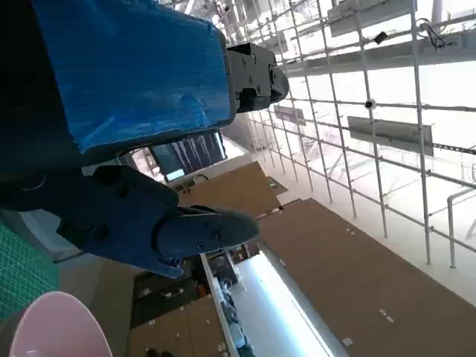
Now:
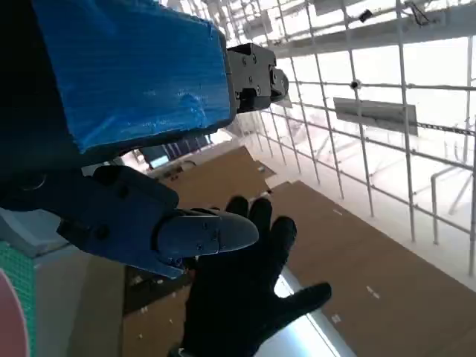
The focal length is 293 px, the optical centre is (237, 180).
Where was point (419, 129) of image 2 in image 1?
[435, 149]
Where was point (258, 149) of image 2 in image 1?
[270, 165]
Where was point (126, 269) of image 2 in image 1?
[135, 280]
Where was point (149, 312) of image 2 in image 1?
[157, 325]
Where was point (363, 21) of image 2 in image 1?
[378, 42]
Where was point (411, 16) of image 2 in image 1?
[427, 39]
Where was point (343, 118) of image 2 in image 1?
[357, 137]
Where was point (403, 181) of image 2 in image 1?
[418, 202]
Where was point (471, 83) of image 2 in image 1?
out of view
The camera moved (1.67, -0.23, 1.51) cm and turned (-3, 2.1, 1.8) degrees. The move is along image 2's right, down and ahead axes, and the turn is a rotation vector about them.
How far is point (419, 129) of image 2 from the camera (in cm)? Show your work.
In image 1: (435, 149)
Lens distortion: small
Without the rotation = (435, 149) rotated by (3, -2.1, -1.8) degrees = (420, 128)
Shift in x = 420 - 419 = 1 px, too small to triangulate
Estimated depth ≈ 260.5 cm
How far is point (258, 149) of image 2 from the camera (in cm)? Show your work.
In image 1: (270, 165)
Lens distortion: small
Without the rotation = (270, 165) rotated by (3, -2.1, -1.8) degrees = (259, 149)
Shift in x = 259 - 258 = 1 px, too small to triangulate
Estimated depth ≈ 560.8 cm
